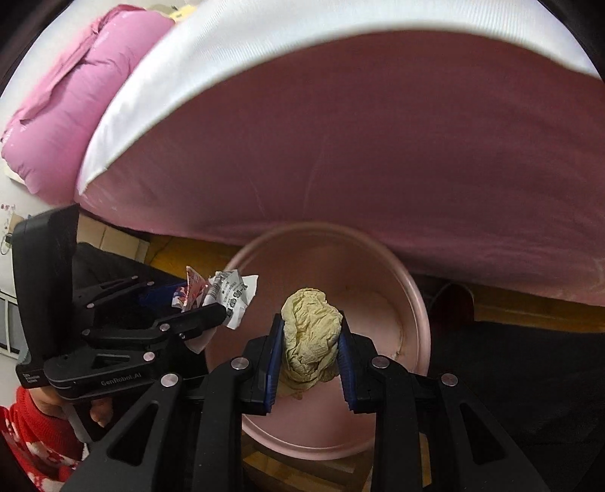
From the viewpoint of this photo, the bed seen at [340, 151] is 9.9 cm away.
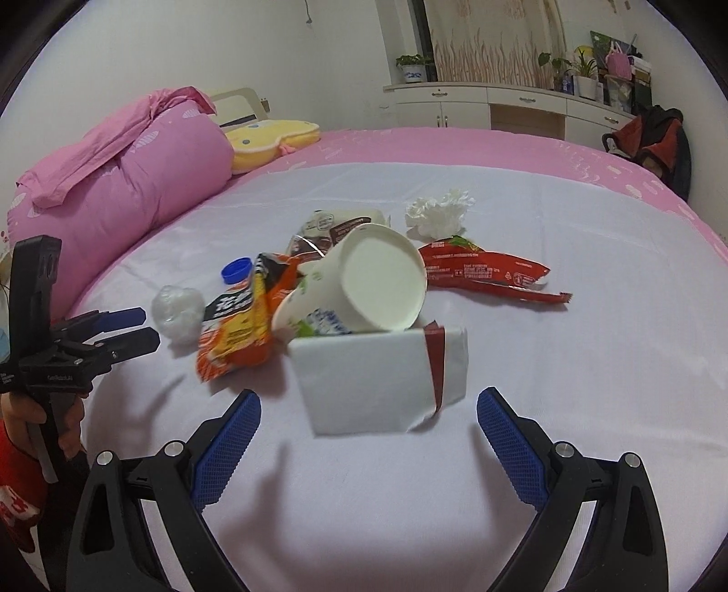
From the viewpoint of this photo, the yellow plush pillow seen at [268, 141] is 89.7 cm away.
